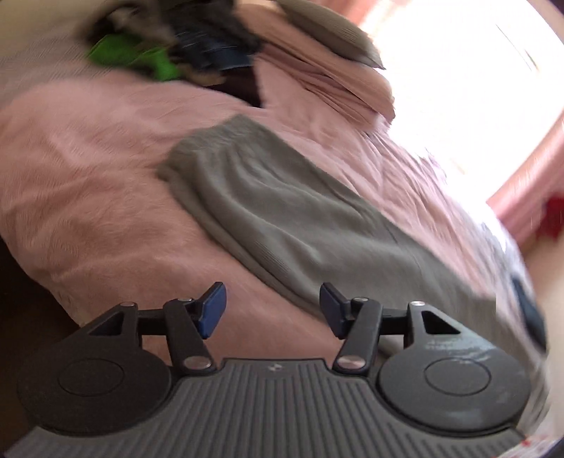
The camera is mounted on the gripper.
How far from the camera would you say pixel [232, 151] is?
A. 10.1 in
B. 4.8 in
A
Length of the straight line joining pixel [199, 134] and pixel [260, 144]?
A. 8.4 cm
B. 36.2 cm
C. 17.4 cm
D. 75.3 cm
A
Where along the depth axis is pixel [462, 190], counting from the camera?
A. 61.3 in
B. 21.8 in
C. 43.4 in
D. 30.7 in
C
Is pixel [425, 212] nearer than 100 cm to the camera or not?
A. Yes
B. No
A
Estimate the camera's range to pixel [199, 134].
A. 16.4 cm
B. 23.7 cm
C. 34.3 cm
B
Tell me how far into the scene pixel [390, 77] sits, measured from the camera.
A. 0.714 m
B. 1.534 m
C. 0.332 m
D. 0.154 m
B
